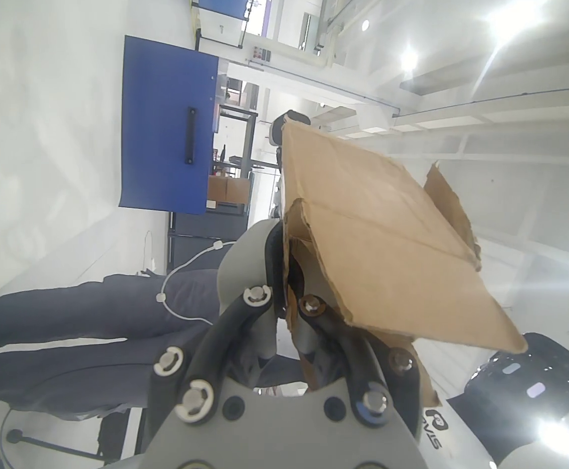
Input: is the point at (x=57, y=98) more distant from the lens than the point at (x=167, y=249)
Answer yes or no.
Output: No.
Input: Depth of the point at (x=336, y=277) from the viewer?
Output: Approximately 80 mm.
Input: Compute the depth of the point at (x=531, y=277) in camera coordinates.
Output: Approximately 3445 mm.
